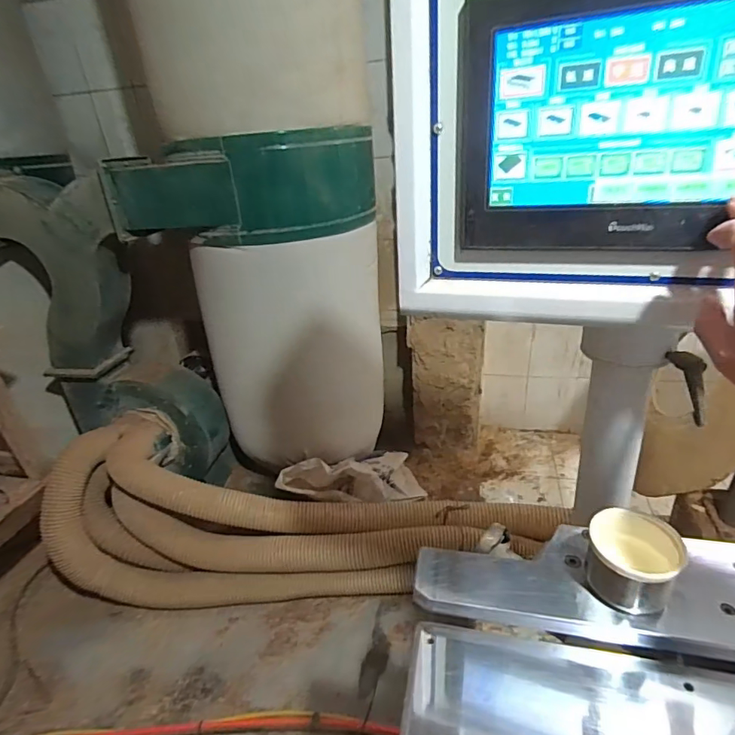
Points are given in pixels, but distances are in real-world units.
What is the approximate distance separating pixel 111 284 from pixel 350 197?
76.3 centimetres

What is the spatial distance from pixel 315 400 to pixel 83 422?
91.2cm

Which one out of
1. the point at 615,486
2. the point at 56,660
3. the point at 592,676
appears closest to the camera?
the point at 615,486

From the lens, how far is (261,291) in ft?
4.55

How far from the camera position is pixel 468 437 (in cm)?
197.8

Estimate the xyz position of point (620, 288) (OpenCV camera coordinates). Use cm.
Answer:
(21.4, -6.7, 40.0)

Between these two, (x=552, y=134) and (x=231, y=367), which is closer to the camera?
(x=552, y=134)

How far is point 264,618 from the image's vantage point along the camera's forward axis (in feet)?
4.58

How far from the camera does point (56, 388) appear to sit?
5.523 feet

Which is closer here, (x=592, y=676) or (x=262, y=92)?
(x=592, y=676)

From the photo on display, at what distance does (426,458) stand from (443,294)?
1.61 metres

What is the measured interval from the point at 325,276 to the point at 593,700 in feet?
3.74

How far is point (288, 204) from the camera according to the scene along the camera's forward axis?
1.32 meters

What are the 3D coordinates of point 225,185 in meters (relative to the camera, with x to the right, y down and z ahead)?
(-0.417, -0.535, 1.390)

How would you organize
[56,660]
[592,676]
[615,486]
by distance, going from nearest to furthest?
[615,486]
[592,676]
[56,660]

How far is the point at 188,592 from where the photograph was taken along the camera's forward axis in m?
1.46

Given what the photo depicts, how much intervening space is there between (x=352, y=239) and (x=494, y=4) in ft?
3.56

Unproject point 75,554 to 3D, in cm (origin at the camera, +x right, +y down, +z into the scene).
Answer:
(-84.9, 54.5, 137.6)

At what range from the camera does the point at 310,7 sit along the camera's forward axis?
1160 mm

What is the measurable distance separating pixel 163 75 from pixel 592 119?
3.901ft

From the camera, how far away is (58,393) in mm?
1682

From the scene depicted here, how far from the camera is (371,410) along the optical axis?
1761mm

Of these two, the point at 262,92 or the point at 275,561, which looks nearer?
the point at 262,92
